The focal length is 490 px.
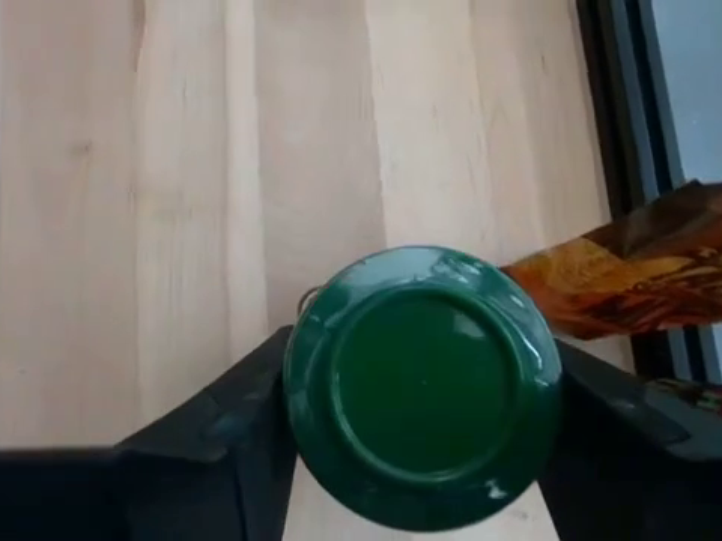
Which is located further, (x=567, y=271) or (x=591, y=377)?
(x=567, y=271)

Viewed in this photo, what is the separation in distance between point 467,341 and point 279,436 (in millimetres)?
33

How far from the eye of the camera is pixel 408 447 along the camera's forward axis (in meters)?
0.07

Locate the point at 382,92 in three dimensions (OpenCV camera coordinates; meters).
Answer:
(0.009, -0.072, 0.198)

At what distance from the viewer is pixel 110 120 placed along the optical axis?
179 mm

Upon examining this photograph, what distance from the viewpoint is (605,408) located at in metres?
0.07

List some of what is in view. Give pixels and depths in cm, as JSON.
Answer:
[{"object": "reddish-orange packet", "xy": [655, 278], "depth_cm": 11.9}, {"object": "green-lidded jar", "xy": [424, 385], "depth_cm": 7.4}]

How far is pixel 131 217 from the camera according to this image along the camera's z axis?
0.17 m

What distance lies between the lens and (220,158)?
0.18 metres

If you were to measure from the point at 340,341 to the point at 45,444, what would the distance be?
142 millimetres

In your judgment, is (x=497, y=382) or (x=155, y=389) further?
(x=155, y=389)

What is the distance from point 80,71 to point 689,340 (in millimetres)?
251

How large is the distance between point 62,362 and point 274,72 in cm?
13.2

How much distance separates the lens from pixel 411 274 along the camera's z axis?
0.255 ft

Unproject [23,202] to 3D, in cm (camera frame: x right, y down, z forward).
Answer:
(-12.0, -2.4, 17.0)

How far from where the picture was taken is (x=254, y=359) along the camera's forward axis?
0.277 feet

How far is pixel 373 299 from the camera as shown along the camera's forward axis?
7.5 centimetres
